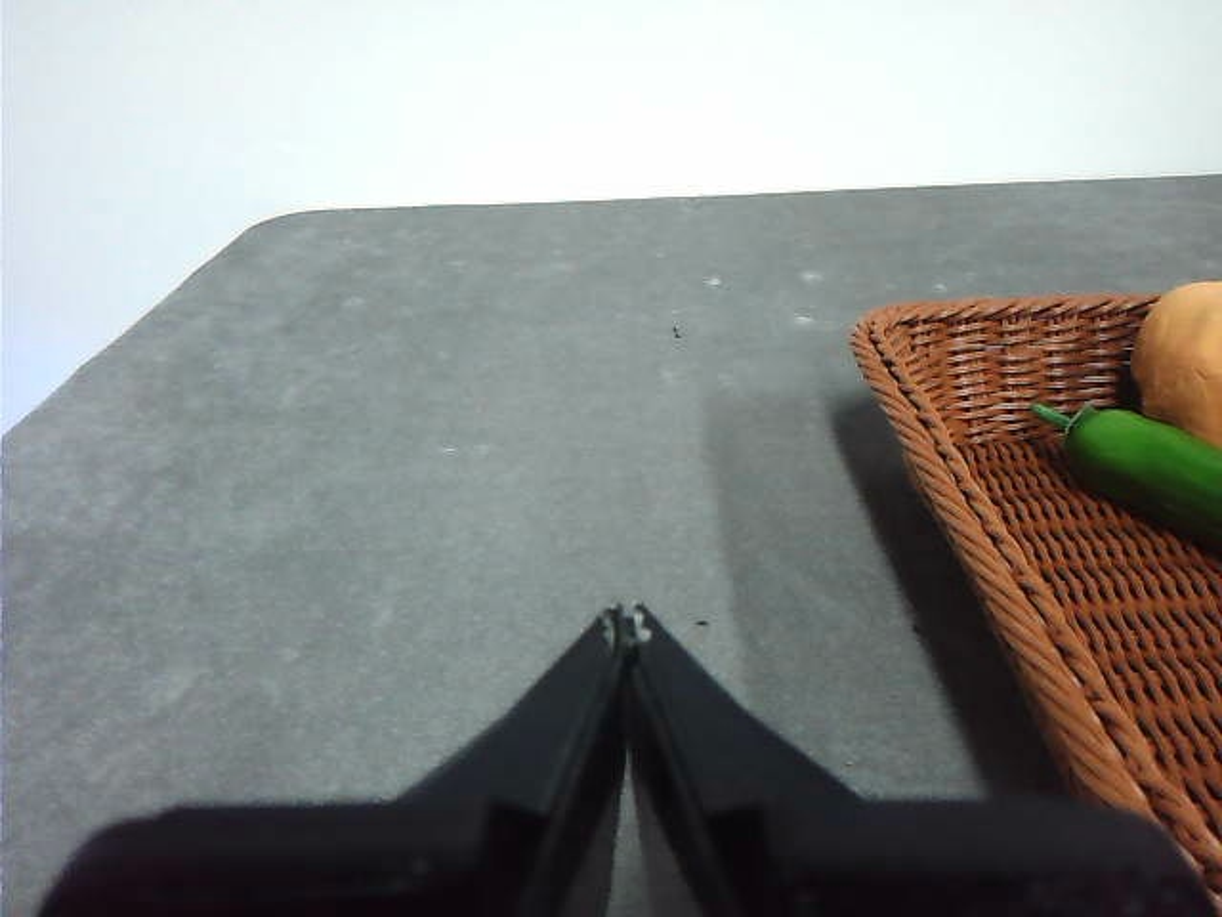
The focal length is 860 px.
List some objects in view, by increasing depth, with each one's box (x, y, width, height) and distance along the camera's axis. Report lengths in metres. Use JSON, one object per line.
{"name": "brown wicker basket", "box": [852, 294, 370, 608], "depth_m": 0.281}
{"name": "green chili pepper", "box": [1033, 403, 189, 147], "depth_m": 0.310}

